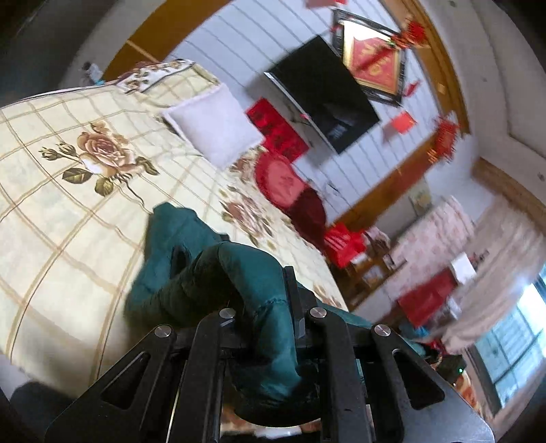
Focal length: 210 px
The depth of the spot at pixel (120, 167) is 14.8 inches.
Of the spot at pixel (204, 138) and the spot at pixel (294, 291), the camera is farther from the spot at pixel (204, 138).
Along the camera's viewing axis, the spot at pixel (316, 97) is 41.1 inches out.
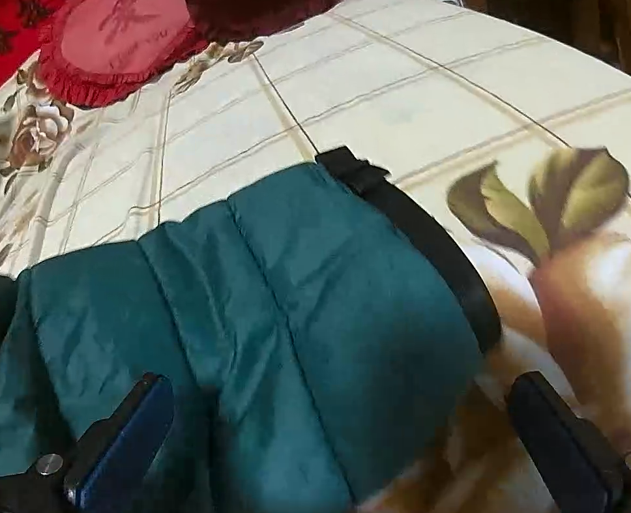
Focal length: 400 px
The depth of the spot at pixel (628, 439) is 3.2 inches.
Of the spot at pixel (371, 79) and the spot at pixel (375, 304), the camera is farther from the spot at pixel (371, 79).
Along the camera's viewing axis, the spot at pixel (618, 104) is 6.5 inches out.
